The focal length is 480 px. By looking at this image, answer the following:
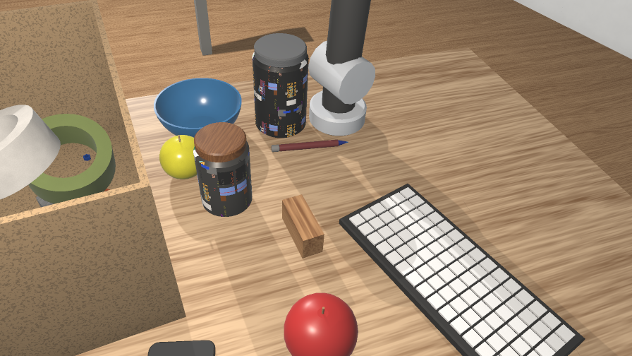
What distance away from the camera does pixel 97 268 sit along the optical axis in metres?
0.453

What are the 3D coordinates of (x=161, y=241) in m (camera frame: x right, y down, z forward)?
(-0.149, 0.062, 0.465)

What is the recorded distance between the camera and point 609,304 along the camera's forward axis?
0.609 m

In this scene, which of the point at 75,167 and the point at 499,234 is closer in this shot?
the point at 499,234

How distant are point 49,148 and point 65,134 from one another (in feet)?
0.379

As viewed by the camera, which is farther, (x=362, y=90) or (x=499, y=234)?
(x=362, y=90)

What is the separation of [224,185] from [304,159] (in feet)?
0.588

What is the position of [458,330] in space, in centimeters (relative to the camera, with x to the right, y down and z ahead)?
(16.3, 17.5, 55.3)

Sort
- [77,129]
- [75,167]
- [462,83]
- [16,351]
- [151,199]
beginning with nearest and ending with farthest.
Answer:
[151,199] < [16,351] < [77,129] < [75,167] < [462,83]

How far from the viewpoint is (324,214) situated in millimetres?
692

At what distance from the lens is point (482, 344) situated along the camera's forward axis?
1.781 ft

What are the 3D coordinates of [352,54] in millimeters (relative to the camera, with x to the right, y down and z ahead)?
(55, -187, 732)

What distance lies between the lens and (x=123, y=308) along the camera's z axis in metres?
0.508

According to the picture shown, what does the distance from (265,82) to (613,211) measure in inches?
21.94

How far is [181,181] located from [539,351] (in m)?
0.522

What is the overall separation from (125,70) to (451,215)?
7.670ft

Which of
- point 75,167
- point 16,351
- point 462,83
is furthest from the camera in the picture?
point 462,83

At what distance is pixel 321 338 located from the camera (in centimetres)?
48.4

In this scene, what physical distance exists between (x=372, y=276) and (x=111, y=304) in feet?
1.014

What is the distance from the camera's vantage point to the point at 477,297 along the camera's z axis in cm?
58.6

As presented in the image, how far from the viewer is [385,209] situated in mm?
681

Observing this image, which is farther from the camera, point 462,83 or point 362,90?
point 462,83

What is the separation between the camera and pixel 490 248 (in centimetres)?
66.2
